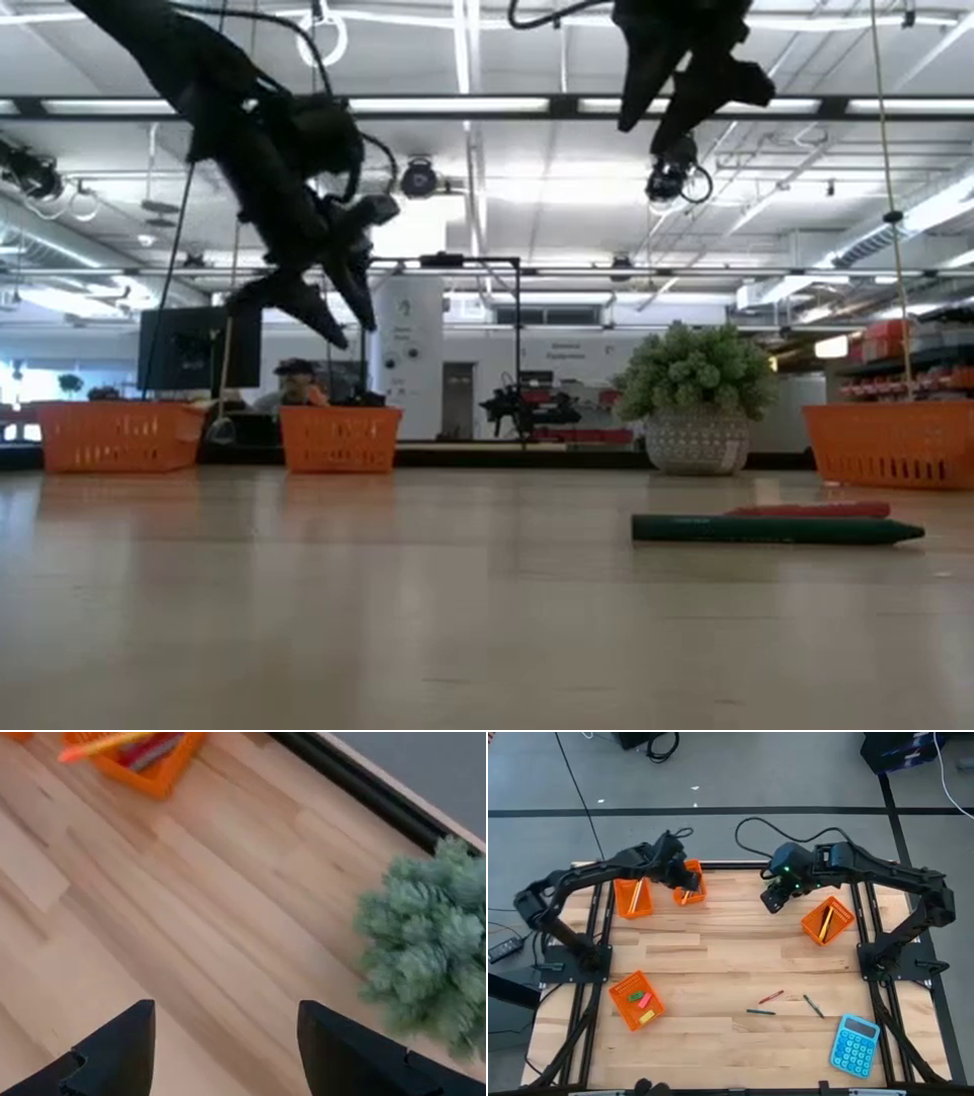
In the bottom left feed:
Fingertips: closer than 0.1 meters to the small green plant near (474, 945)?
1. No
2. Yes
1
